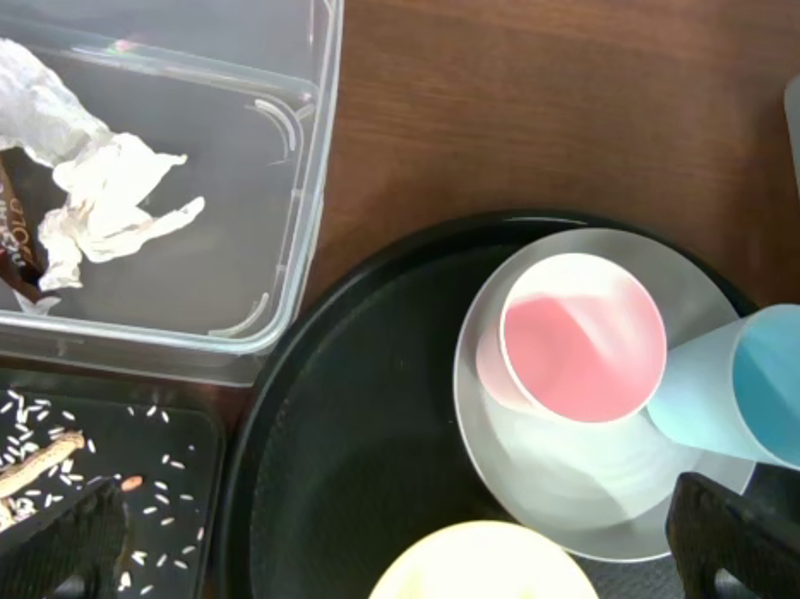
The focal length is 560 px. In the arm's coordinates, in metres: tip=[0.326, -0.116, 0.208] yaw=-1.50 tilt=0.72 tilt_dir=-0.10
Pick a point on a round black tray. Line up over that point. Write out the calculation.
Round black tray: at (352, 473)
Spot straight below the gripper: (341, 469)
Offset right in the image ≈ 0.006 m
Offset up in the image ≈ -0.001 m
Image right, in the arm's axes = (cos(yaw), sin(yaw)) = (cos(-1.50), sin(-1.50)) = (0.071, -0.997)
Image up, in the arm's axes = (-sin(yaw), cos(yaw)) = (0.997, 0.071)
Move = offset right × image right + offset up × image up = 0.006 × (0.071, -0.997) + (-0.001) × (0.997, 0.071) = (-0.001, -0.006) m
Target = tip + move = (0.326, -0.116) + (-0.001, -0.006) = (0.325, -0.122) m
Distance to move = √((-0.001)² + (-0.006)²) = 0.006 m
Lined up already (within 0.02 m)? 0.006 < 0.02, so yes
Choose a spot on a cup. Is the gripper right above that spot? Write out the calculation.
Cup: at (766, 392)
Spot straight below the gripper: (341, 469)
Offset right in the image ≈ 0.205 m
Offset up in the image ≈ 0.040 m
Image right, in the arm's axes = (cos(yaw), sin(yaw)) = (cos(-1.50), sin(-1.50)) = (0.071, -0.997)
Image up, in the arm's axes = (-sin(yaw), cos(yaw)) = (0.997, 0.071)
Move = offset right × image right + offset up × image up = 0.205 × (0.071, -0.997) + 0.040 × (0.997, 0.071) = (0.054, -0.202) m
Target = tip + move = (0.326, -0.116) + (0.054, -0.202) = (0.380, -0.318) m
Distance to move = √(0.054² + (-0.202)²) = 0.209 m
Lined up (within 0.02 m)? 0.209 ≥ 0.02, so no
